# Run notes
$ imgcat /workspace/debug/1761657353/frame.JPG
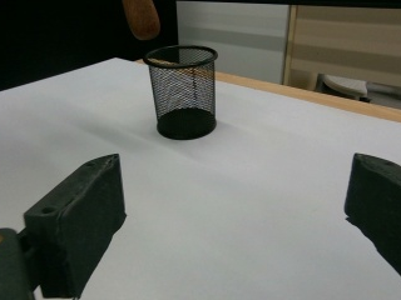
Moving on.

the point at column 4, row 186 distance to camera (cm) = 29
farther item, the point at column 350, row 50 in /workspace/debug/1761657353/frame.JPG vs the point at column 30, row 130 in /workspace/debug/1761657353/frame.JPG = point at column 350, row 50 in /workspace/debug/1761657353/frame.JPG
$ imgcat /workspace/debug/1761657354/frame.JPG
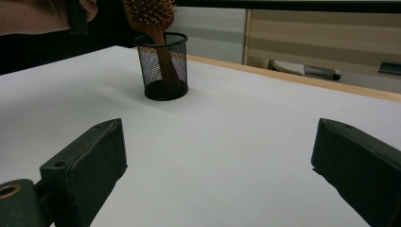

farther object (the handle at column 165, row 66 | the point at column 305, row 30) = point at column 305, row 30
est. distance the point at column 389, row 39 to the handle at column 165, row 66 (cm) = 130
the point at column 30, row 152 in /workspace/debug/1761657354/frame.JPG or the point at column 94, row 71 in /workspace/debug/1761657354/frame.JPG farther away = point at column 94, row 71 in /workspace/debug/1761657354/frame.JPG
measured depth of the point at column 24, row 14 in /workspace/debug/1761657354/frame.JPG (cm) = 28
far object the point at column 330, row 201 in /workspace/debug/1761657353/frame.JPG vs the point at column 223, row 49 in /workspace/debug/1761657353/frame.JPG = point at column 223, row 49 in /workspace/debug/1761657353/frame.JPG
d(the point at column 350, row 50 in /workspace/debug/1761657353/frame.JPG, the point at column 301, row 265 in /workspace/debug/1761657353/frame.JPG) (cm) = 137
